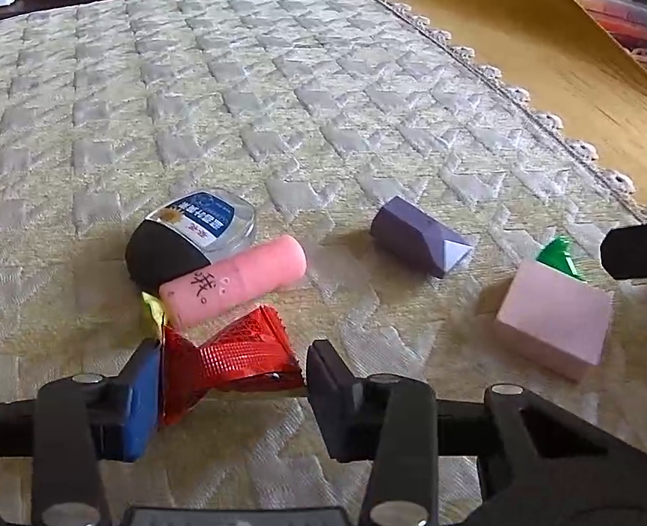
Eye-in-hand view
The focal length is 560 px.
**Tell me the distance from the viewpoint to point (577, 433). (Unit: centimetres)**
8.1 centimetres

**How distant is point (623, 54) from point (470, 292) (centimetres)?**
36.1 centimetres

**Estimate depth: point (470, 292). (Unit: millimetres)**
217 millimetres

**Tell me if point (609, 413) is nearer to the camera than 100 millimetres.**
no

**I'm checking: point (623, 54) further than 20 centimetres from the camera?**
yes

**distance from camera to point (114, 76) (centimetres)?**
32.2 centimetres

